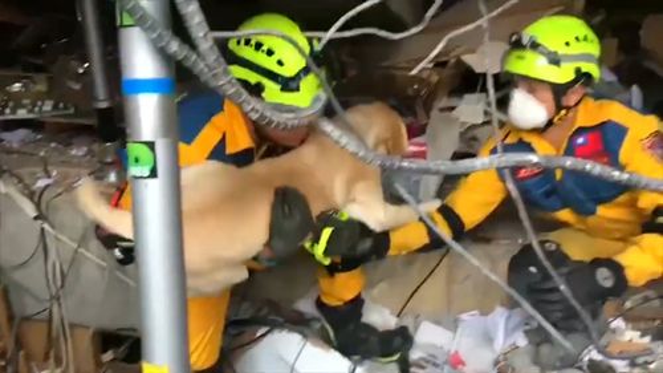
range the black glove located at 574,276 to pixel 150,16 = 1.49 meters.
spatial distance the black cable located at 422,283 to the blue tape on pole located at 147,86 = 1.46 meters.
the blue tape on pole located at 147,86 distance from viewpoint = 2.99 meters.
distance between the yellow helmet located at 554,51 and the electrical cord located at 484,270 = 0.61 meters.
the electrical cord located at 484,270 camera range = 3.89 meters.
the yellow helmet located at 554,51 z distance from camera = 3.71 meters.
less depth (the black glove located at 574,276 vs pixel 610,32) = The black glove located at 574,276.
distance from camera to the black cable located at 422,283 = 4.22 meters.
